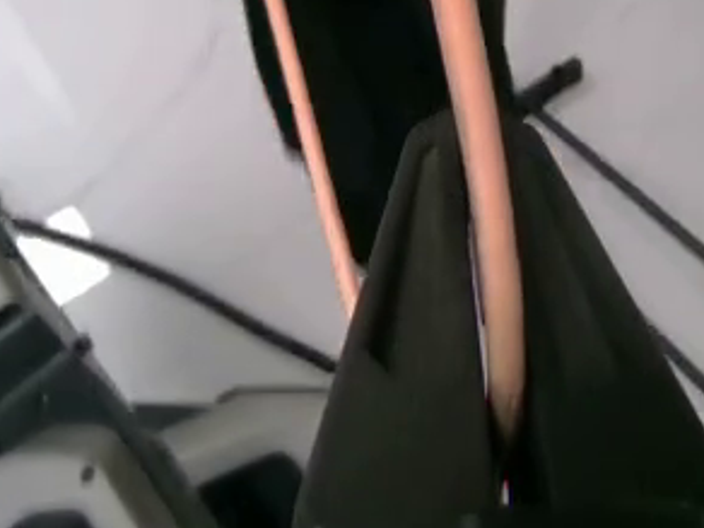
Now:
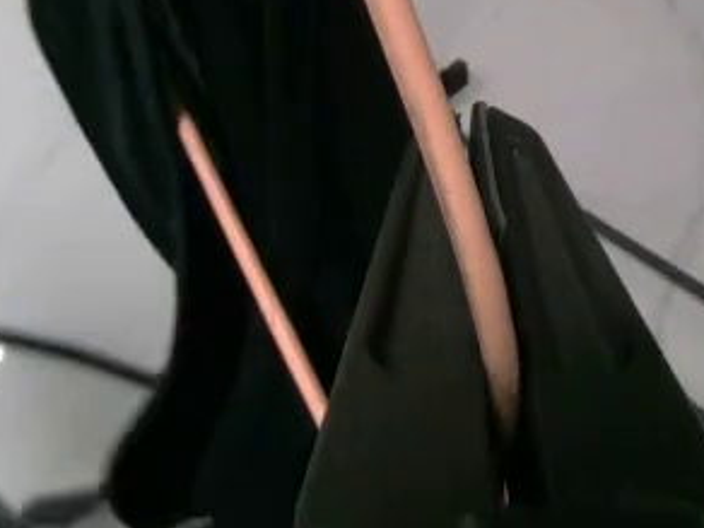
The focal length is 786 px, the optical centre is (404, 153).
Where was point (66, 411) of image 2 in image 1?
[162, 333]
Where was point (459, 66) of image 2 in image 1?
[574, 63]
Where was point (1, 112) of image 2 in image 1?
[139, 52]
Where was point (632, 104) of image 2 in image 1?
out of view
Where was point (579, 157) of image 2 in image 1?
[682, 171]
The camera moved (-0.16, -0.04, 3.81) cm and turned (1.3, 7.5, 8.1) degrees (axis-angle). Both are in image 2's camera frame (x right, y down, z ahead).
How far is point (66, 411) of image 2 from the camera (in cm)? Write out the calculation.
Match in image 1: (162, 333)
Lens distortion: small
With the camera's turn undone = (162, 333) rotated by (-1.3, -7.5, -8.1) degrees = (74, 403)
Disparity in x = 74 - 66 = 8 px, too small to triangulate
Depth by eye ≈ 108.1 cm
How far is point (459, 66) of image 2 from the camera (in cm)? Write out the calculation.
Match in image 1: (574, 63)
Lens distortion: small
With the camera's turn undone = (574, 63) rotated by (-1.3, -7.5, -8.1) degrees = (456, 67)
Disparity in x = 456 - 459 = -3 px, too small to triangulate
Depth by eye ≈ 138.6 cm
